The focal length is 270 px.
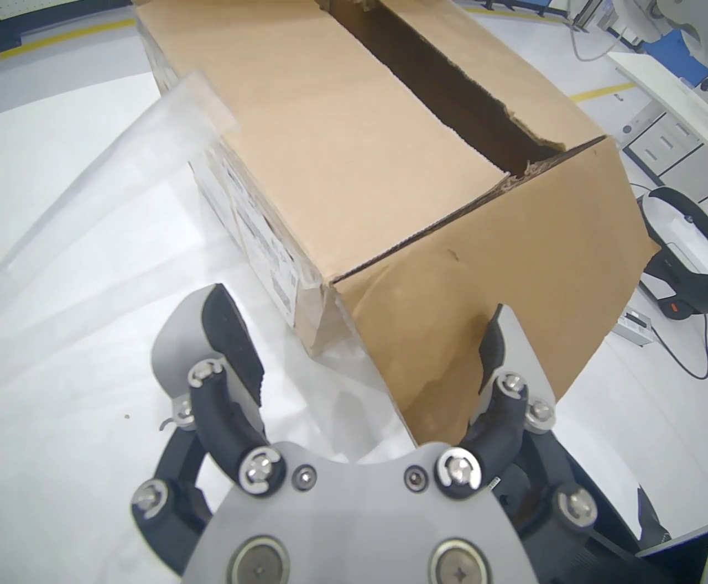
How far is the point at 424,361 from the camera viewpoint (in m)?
0.11

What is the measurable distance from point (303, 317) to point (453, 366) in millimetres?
91

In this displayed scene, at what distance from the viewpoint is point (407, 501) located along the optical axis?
52mm

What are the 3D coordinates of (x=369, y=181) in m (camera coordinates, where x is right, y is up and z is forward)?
(0.003, 0.051, 0.121)

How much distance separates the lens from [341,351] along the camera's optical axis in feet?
0.83

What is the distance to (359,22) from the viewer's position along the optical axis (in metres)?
0.24

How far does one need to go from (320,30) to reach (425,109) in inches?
3.66

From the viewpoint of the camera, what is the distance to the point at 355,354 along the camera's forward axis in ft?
0.84

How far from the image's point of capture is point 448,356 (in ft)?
0.39

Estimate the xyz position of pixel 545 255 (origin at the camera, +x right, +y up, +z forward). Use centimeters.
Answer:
(10.8, 2.2, 15.3)

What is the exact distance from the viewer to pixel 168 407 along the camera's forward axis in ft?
0.66

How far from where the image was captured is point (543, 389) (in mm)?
84

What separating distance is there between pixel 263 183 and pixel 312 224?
0.03 m

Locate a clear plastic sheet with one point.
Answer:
[165, 144]

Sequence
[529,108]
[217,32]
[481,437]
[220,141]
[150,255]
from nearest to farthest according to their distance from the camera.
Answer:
[481,437]
[220,141]
[217,32]
[529,108]
[150,255]

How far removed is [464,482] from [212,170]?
0.21 m

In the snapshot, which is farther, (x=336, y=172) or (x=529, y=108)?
(x=529, y=108)

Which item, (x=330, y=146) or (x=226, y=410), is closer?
(x=226, y=410)
